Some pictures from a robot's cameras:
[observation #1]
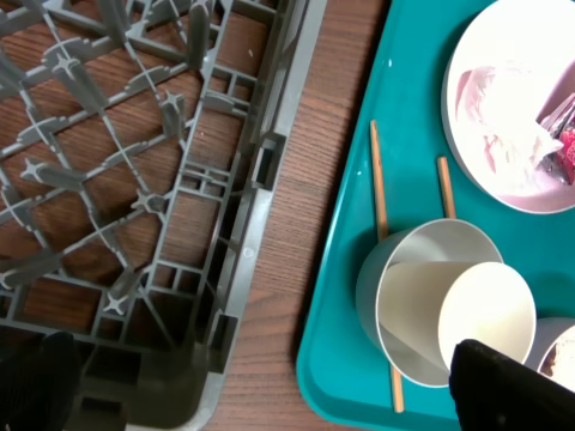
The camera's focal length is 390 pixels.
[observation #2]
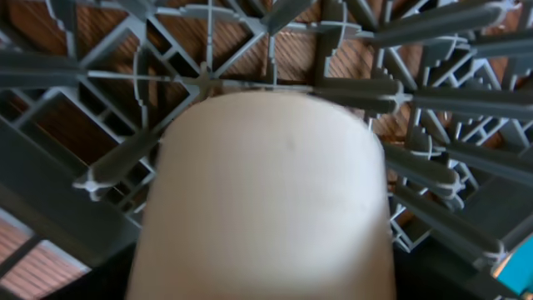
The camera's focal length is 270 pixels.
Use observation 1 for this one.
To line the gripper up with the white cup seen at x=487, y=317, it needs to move 5 in right.
